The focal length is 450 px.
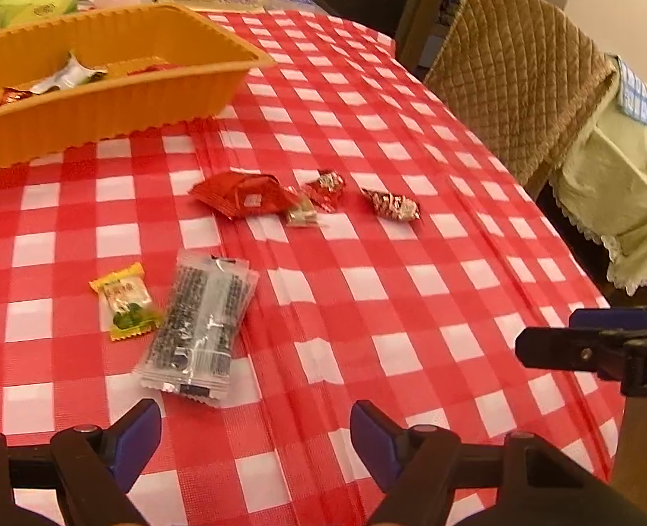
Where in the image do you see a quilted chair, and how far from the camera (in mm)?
[519,71], 877 mm

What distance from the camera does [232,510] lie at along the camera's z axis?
0.582 feet

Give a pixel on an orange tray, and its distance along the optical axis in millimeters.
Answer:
(102, 107), 299 millimeters

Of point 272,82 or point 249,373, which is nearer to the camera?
point 249,373

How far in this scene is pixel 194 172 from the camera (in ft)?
1.09

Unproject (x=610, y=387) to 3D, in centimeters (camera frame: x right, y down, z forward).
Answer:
(25.1, 9.8, 31.2)

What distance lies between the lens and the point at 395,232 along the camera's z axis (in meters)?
0.35

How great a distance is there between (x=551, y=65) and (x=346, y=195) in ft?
2.47

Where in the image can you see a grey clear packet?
[204,321]

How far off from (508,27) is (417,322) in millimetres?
917

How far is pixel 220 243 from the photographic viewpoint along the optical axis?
0.934 feet

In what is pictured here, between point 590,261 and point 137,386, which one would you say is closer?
point 137,386

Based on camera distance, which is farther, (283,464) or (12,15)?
(12,15)

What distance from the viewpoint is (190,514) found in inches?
6.70

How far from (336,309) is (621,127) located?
2.21 m

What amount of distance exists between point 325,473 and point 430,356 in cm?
11.0

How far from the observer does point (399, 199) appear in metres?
0.35

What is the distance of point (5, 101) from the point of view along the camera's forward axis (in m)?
0.31

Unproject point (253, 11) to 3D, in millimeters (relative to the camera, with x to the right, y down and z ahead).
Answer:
(-106, -445, 687)

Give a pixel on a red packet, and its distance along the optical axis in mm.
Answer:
(242, 194), 293 mm

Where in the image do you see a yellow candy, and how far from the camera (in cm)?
[126, 303], 22.2 cm

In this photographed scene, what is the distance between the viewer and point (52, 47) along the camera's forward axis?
373mm

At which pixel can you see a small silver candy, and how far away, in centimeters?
[302,214], 31.8 centimeters
